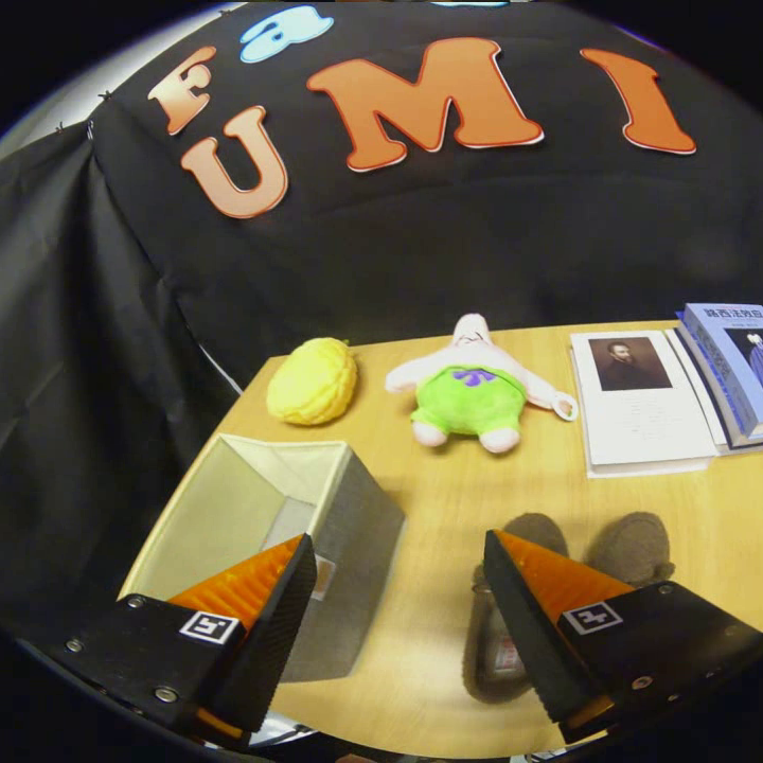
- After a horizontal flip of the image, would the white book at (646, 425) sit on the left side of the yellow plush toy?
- Yes
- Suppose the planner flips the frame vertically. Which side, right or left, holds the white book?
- Right
